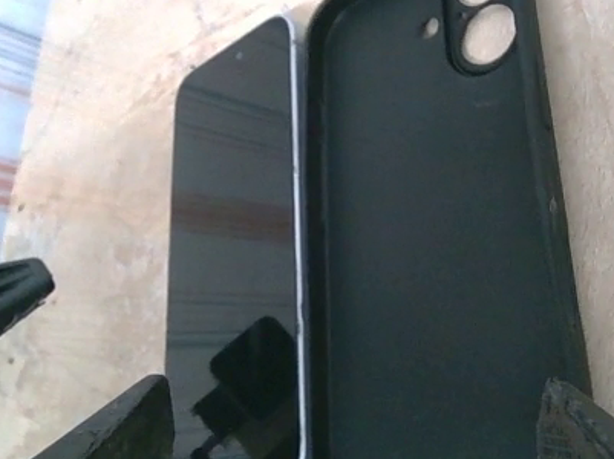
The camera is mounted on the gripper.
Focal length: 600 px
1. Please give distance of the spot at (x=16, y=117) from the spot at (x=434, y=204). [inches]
16.1 inches
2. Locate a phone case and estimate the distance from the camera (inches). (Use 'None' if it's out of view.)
(x=440, y=242), 5.7 inches
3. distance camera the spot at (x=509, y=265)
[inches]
5.1 inches
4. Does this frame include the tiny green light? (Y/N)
N
